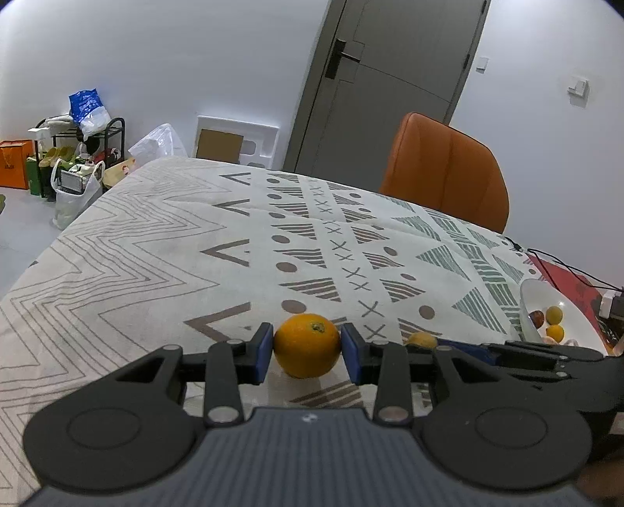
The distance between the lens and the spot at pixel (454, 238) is 416 millimeters.
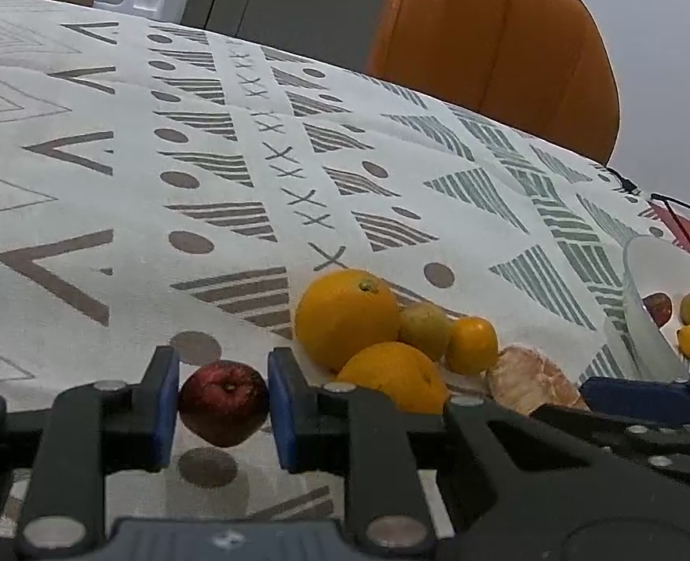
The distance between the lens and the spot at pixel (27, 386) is 157 millimeters.
